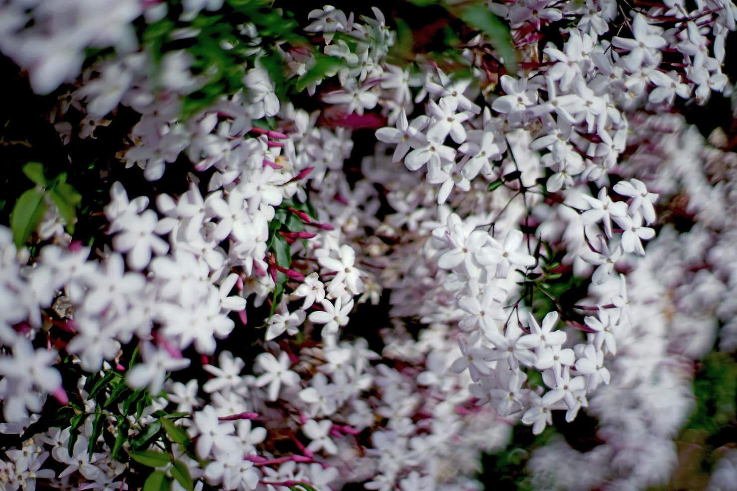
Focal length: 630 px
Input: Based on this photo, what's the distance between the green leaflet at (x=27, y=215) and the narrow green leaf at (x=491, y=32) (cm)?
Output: approximately 19.6 centimetres
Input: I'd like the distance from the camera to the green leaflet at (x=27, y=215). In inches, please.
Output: approximately 9.7 inches
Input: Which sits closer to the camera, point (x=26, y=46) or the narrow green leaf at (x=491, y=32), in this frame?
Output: point (x=26, y=46)
